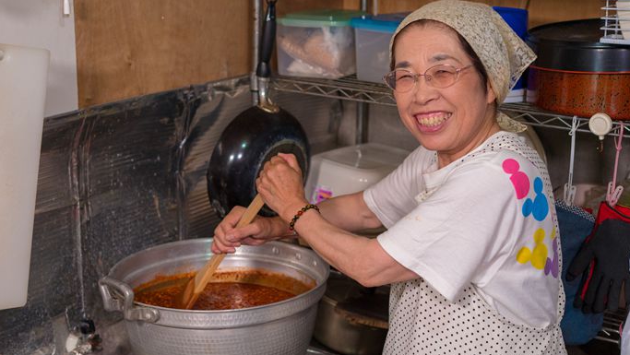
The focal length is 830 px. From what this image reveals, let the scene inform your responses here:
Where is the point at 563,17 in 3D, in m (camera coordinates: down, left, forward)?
(-0.42, -0.65, 2.19)

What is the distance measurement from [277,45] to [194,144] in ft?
1.15

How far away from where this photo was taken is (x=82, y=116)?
1.78m

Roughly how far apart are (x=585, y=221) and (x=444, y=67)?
593 mm

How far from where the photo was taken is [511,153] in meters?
1.37

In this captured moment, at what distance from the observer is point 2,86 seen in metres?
1.39

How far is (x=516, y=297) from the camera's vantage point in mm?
1394

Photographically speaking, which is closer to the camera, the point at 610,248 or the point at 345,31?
the point at 610,248

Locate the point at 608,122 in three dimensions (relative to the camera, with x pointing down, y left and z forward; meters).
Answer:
(-0.11, -0.57, 1.63)

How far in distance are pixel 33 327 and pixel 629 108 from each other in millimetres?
1319

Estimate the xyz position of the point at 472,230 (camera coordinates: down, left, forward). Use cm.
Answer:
(8, -25, 129)

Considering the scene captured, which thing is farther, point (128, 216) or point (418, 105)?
point (128, 216)

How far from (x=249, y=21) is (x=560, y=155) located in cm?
91

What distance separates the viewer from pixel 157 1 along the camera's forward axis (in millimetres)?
1949

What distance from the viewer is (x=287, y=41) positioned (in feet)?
7.20

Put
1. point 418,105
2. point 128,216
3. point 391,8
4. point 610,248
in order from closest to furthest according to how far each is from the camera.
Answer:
point 418,105 < point 610,248 < point 128,216 < point 391,8

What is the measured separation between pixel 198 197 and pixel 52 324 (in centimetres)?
54

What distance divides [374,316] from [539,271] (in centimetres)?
61

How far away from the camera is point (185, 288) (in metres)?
1.78

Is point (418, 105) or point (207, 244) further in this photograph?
point (207, 244)

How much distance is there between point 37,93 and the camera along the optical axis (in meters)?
1.43

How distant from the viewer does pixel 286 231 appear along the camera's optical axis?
1705mm

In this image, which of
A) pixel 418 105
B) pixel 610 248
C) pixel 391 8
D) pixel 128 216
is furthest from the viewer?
pixel 391 8
